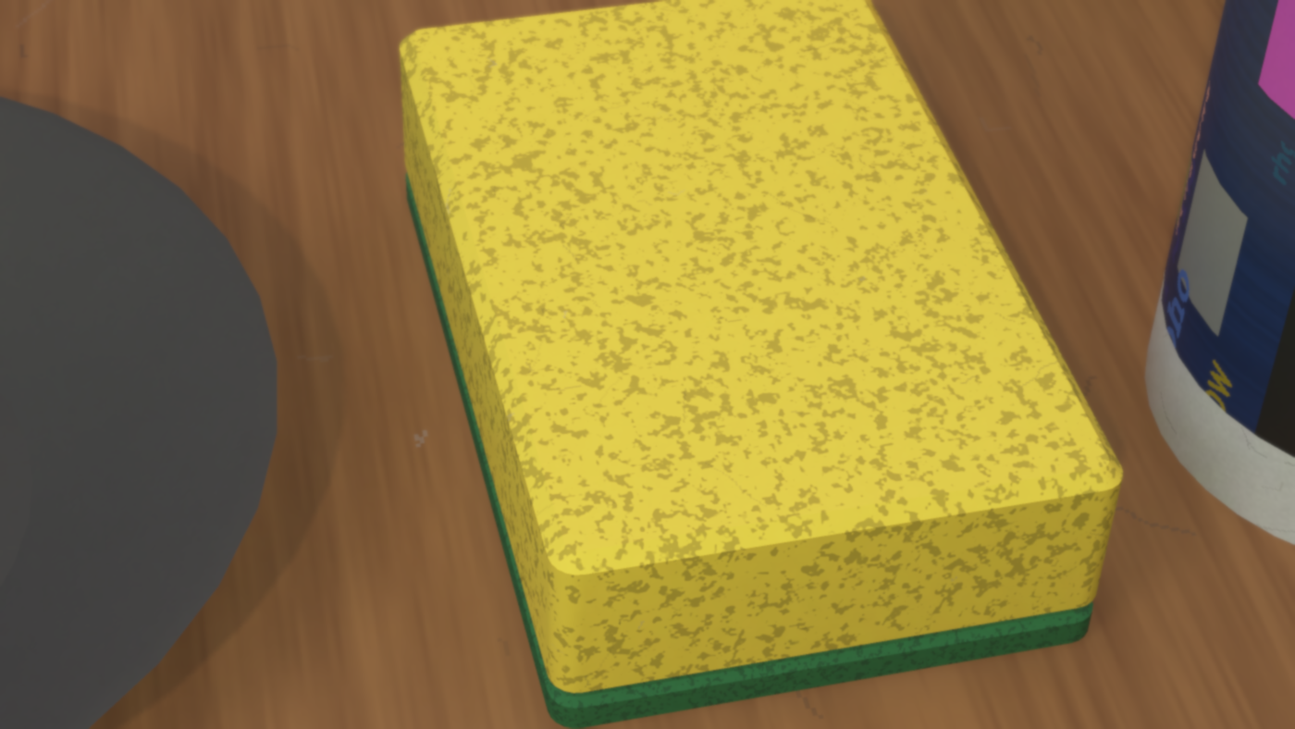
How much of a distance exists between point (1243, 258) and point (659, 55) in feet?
0.305

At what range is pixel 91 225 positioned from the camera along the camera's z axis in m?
0.359

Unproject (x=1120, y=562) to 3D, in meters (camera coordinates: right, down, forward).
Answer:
(0.064, 0.027, 0.338)

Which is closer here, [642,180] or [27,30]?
[642,180]

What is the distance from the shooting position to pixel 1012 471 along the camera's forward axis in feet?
1.004

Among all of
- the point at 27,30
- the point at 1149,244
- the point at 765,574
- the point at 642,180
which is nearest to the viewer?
the point at 765,574

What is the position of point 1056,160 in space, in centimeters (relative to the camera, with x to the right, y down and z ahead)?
(6.6, -3.3, 40.3)

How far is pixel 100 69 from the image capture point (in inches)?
16.29

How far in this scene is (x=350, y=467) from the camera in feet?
1.140

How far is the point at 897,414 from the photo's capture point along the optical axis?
0.313 meters

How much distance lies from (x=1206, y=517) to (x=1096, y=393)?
0.027 metres

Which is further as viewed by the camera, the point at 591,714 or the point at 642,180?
the point at 642,180

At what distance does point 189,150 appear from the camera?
39.9 cm

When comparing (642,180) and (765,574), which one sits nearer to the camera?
(765,574)

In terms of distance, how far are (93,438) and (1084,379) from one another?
142 mm

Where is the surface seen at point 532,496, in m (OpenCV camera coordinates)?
(-0.014, 0.016, 0.303)

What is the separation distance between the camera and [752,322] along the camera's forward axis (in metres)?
0.325

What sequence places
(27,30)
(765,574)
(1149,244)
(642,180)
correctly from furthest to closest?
(27,30)
(1149,244)
(642,180)
(765,574)

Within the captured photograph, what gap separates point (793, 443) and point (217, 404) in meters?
0.078

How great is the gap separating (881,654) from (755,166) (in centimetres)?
7.3

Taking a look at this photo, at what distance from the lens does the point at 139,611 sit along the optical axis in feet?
0.994

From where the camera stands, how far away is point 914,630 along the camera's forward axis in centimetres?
31.6

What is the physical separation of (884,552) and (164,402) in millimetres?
101
